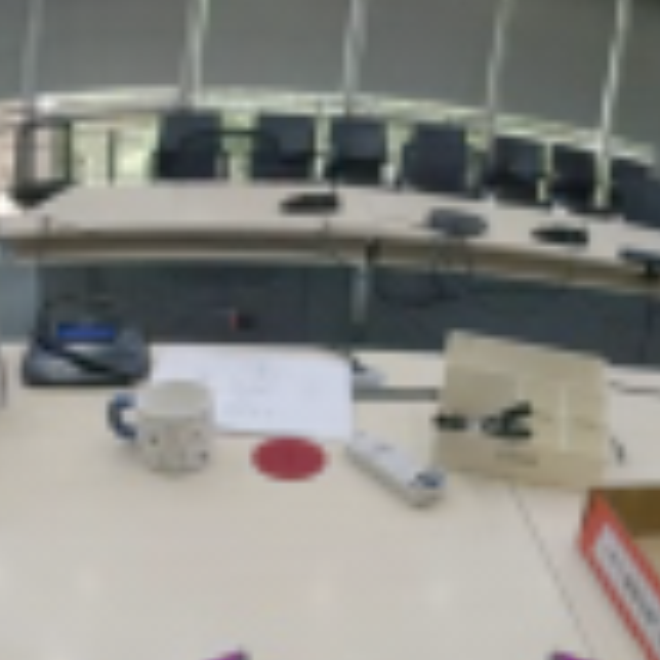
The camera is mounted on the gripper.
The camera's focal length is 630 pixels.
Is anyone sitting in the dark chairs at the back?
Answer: No, the chairs that can be seen look empty.
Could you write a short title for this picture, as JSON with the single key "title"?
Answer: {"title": "Everyday items on a meeting room table"}
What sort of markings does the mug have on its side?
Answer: It has small dark spots scattered over a pale surface.
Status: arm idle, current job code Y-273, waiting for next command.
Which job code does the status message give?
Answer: Job code Y-273
which one is more distant pixel (570, 512) or pixel (405, 53)
Reply in plain English.
Answer: Probably pixel (405, 53).
